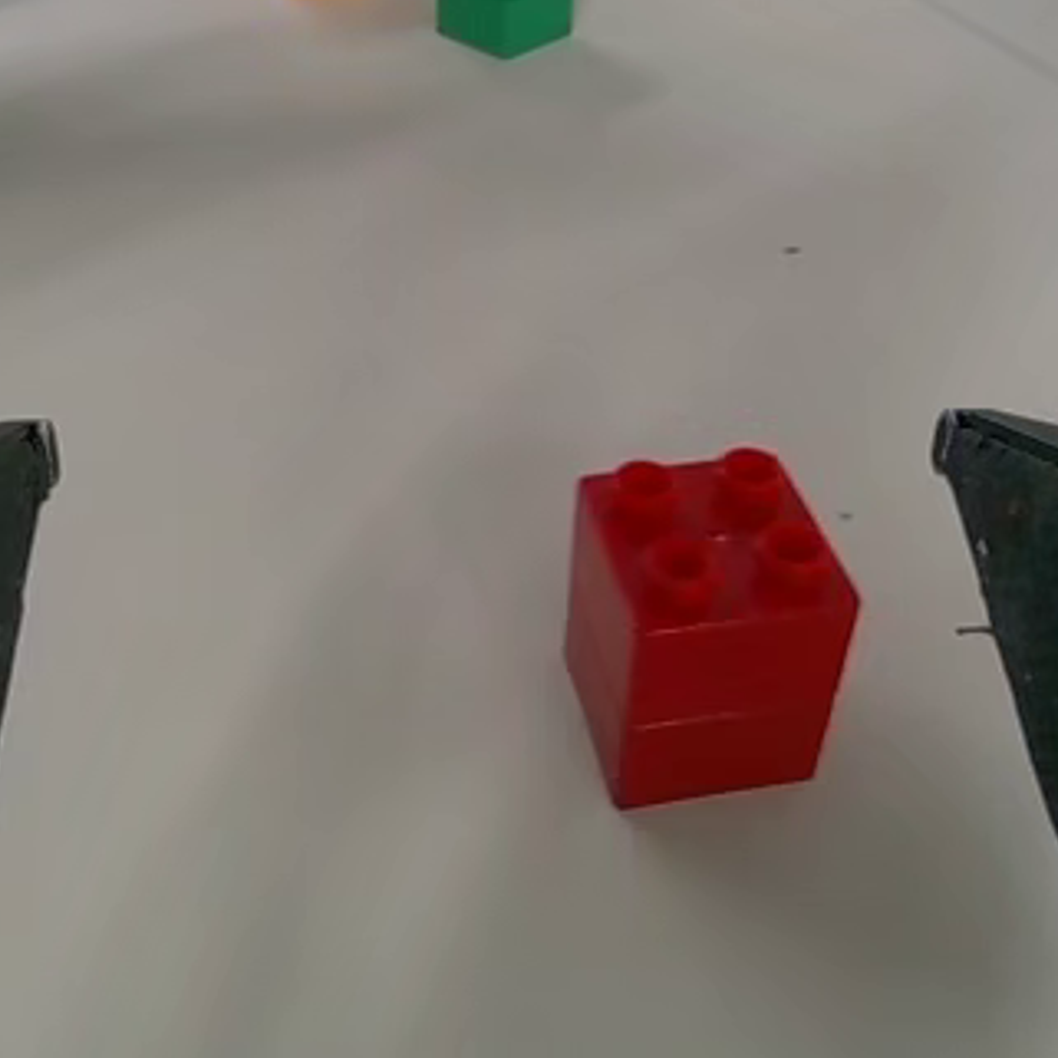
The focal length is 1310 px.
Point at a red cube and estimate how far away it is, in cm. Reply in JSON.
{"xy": [713, 601], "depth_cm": 16.6}
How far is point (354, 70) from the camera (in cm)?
39.0
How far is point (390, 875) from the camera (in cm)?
17.6
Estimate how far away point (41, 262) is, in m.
0.30
